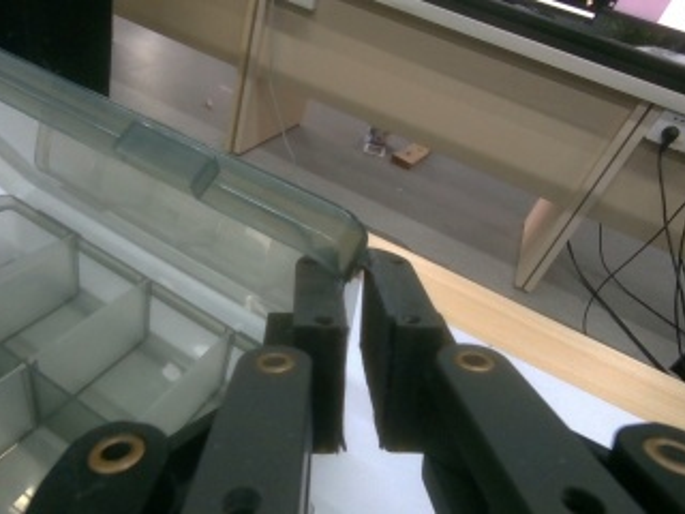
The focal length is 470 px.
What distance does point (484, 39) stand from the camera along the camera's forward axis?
1229mm

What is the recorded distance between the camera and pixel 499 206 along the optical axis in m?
2.207

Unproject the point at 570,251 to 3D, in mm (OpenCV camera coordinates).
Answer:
(938, -22, 1994)

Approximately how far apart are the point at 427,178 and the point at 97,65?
1463mm

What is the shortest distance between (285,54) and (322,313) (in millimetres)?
1703

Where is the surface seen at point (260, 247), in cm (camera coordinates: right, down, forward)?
(-2.5, -0.3, 13.8)

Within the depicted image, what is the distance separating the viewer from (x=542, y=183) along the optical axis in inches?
59.13

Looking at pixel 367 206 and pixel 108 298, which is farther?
pixel 367 206

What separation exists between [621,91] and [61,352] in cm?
139.1

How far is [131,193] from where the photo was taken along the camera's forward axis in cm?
16.1

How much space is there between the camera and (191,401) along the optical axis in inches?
7.83

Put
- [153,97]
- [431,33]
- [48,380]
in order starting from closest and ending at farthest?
1. [48,380]
2. [431,33]
3. [153,97]

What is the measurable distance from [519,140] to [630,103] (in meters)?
0.288

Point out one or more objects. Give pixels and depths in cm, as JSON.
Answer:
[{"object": "compartment box", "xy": [16, 322], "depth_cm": 21.1}]

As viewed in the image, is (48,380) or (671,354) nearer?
(48,380)

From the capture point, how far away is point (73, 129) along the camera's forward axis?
5.08 inches

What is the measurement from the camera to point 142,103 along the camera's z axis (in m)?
1.976

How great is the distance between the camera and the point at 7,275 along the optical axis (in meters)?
0.196
